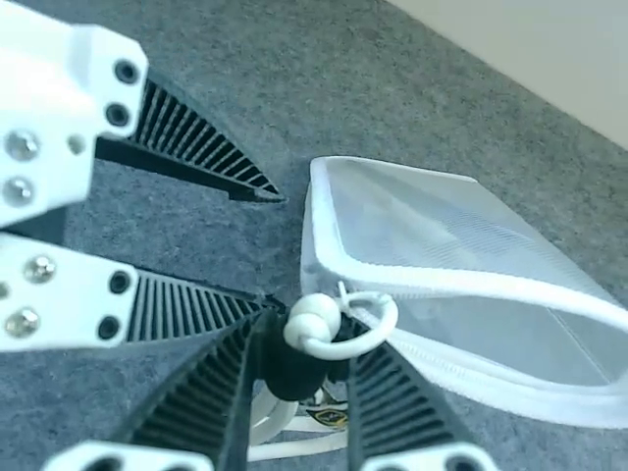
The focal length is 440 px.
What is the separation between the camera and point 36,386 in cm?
21.5

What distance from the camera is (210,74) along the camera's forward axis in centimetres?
34.9

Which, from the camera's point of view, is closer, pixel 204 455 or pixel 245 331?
pixel 204 455

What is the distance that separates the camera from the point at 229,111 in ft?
1.094

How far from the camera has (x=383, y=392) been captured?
0.288 ft

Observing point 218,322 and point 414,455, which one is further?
point 218,322

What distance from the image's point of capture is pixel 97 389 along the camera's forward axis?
221mm

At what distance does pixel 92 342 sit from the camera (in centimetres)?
9.7

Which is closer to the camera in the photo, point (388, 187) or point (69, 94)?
point (69, 94)

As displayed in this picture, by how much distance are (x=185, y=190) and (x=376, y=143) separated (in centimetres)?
15.1

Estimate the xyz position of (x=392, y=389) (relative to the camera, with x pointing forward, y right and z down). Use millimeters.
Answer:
(88, 13, 30)

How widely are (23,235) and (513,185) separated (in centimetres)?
35.1

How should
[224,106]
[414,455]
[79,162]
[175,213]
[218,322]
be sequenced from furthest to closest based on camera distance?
[224,106]
[175,213]
[218,322]
[79,162]
[414,455]

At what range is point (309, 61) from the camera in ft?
1.258

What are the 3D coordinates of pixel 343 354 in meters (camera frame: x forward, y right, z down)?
(0.097, 0.004, 0.026)

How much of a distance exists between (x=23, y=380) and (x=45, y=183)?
0.179m

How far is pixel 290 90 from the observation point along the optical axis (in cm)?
36.0

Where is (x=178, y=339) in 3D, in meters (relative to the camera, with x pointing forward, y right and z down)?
(0.120, -0.040, 0.028)

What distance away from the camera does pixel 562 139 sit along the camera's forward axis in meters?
0.408

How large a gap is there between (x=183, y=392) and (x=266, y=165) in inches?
9.64

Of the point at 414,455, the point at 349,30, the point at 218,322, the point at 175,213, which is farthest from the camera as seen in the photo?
the point at 349,30

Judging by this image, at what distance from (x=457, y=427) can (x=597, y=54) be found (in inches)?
16.78

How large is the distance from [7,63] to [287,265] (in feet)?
0.678
